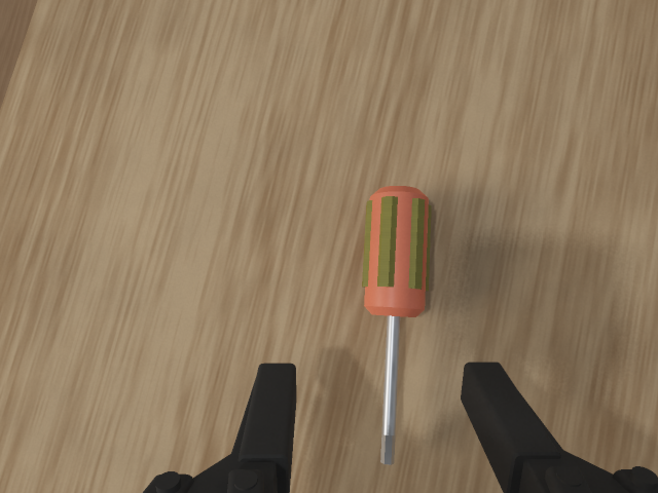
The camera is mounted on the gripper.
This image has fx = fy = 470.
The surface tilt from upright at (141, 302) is 90°.
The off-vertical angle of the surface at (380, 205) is 38°.
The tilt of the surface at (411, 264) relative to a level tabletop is 4°.
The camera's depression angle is 81°.
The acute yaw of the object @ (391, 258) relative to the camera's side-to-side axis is 86°.
